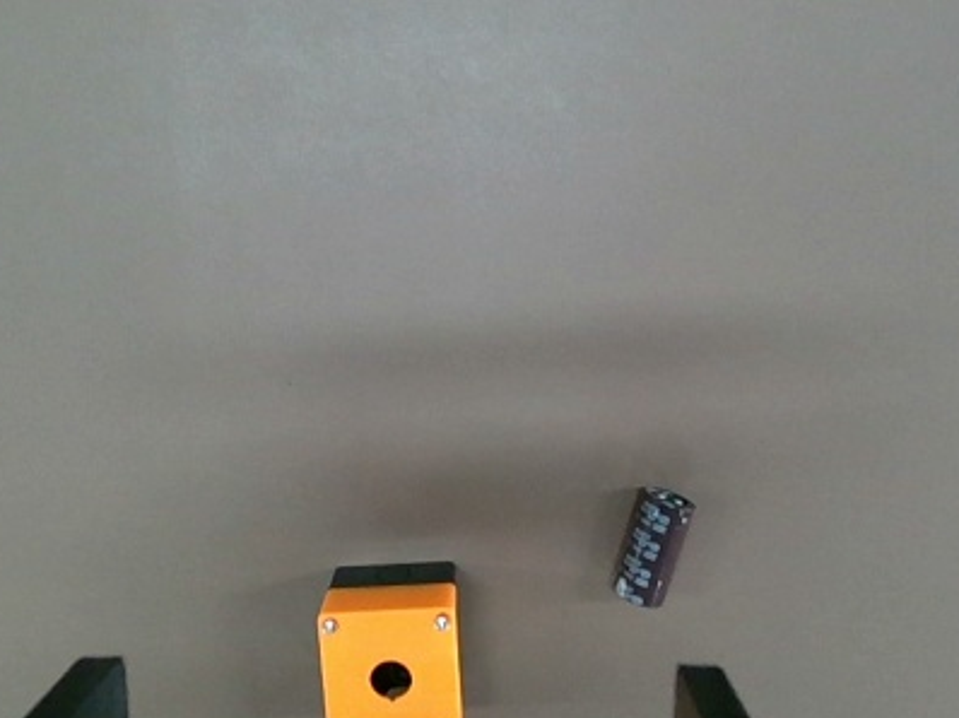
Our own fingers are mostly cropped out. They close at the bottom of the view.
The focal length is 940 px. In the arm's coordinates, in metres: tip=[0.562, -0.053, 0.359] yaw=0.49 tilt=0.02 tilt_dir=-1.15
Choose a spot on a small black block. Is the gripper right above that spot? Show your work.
Small black block: pixel (656, 548)
Going straight down, the gripper lands at: (446, 363)
Error right in the picture: about 0.117 m
Error up in the picture: about -0.103 m
Picture right, in the arm's axes = (cos(yaw), sin(yaw)) = (cos(0.49), sin(0.49)) = (0.882, 0.471)
Picture up, in the arm's axes = (-sin(yaw), cos(yaw)) = (-0.471, 0.882)
Move = error right * picture right + error up * picture up = 0.117 * (0.882, 0.471) + (-0.103) * (-0.471, 0.882) = (0.152, -0.036) m
Target = tip + move = (0.562, -0.053) + (0.152, -0.036) = (0.714, -0.089) m
Distance to move = sqrt(0.152^2 + (-0.036)^2) = 0.156 m
Lined up (within 0.02 m)? 0.156 >= 0.02, so no
